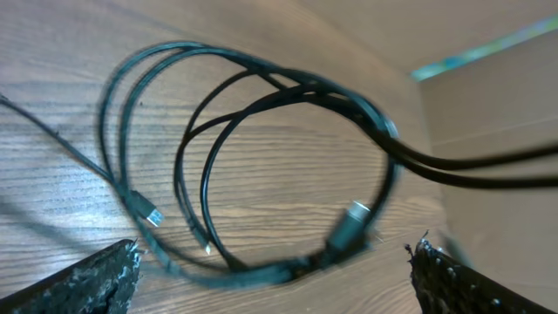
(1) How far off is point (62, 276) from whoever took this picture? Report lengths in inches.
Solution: 2.6 in.
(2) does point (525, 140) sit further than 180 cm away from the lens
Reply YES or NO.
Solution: NO.
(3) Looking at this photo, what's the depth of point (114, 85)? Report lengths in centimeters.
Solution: 27.4 cm.
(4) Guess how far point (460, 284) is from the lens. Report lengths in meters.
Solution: 0.072 m.
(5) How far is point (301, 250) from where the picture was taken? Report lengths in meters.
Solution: 0.397 m.
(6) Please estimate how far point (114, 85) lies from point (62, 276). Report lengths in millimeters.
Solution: 255 mm.
